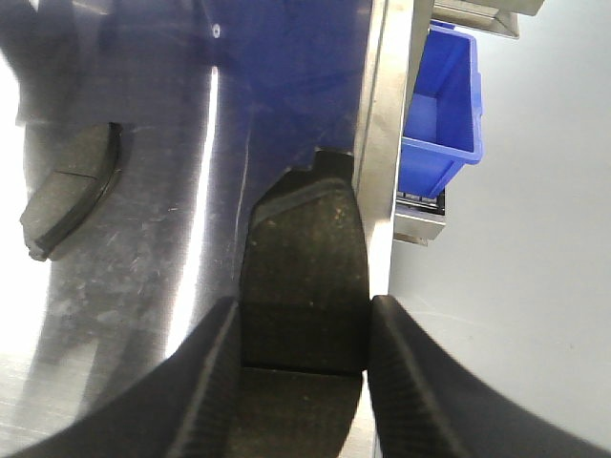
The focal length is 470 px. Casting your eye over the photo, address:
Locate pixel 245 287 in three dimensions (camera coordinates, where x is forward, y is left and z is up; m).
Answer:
(0.116, 0.015, -0.019)

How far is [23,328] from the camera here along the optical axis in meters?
0.280

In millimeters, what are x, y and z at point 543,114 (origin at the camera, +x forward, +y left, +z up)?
(1562, -775, 324)

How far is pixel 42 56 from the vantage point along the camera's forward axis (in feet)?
1.343

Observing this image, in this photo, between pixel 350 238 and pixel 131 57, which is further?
pixel 131 57

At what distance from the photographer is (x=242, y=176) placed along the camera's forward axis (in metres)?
0.345

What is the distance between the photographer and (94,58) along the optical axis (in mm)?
410

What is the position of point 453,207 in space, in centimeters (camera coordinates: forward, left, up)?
(131.0, -40.6, 1.4)

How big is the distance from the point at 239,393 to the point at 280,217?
0.144 feet

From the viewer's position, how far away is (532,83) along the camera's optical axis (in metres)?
1.632

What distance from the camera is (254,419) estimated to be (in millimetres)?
118

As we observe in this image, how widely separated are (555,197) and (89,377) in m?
1.424

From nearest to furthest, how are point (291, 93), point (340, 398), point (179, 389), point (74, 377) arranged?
point (179, 389) < point (340, 398) < point (74, 377) < point (291, 93)

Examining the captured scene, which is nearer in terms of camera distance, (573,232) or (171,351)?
(171,351)

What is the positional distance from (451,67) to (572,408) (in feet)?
2.758

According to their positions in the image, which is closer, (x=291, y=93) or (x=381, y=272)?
(x=381, y=272)

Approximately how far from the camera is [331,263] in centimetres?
11.7

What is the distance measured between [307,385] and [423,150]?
0.882m

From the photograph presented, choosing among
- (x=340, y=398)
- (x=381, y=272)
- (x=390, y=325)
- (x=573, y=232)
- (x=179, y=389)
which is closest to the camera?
(x=179, y=389)

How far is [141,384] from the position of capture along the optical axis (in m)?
0.078

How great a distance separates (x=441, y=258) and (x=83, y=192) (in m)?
1.004

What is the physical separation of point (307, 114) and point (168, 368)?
319mm

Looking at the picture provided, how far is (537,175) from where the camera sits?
143.9 cm
